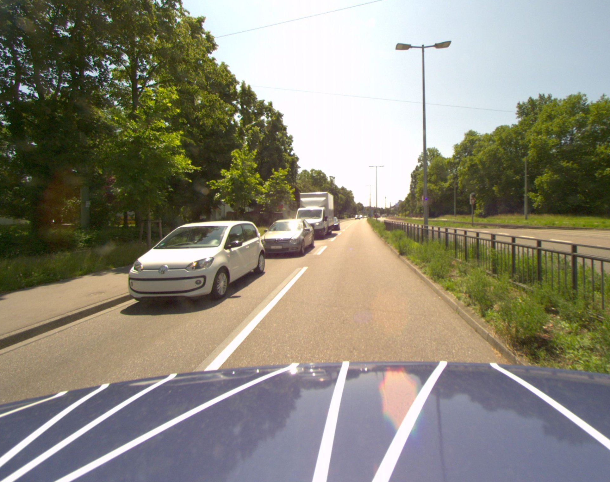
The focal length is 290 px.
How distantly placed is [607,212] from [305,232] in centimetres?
6447

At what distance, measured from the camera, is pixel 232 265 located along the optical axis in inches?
252

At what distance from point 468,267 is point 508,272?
110 cm

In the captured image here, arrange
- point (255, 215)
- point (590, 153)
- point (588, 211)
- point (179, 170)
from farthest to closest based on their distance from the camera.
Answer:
point (590, 153)
point (588, 211)
point (255, 215)
point (179, 170)

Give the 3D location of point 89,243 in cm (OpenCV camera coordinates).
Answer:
(-906, 2, 1394)

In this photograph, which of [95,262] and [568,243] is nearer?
[95,262]

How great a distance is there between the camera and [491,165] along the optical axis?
5706cm

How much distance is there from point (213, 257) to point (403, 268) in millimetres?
5411

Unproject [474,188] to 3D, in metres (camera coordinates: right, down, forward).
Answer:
(38.81, -11.85, 59.89)

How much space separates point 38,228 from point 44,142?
3283 mm

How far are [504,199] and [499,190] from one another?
3.98 m

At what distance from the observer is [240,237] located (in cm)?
720

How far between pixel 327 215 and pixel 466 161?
5885cm

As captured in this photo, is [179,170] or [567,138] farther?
[567,138]

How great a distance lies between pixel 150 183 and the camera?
1105 cm

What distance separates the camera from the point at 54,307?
604 cm

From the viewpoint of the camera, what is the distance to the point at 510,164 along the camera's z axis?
177 ft

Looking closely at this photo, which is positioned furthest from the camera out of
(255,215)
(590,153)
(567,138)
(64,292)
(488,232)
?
(590,153)

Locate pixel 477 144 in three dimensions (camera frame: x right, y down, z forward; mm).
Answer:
(42642, -23485, 63799)

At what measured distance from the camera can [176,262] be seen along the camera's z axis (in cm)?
575

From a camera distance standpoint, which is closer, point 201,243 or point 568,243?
point 201,243

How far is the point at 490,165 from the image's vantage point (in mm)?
57315

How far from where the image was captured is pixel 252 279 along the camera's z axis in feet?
26.8
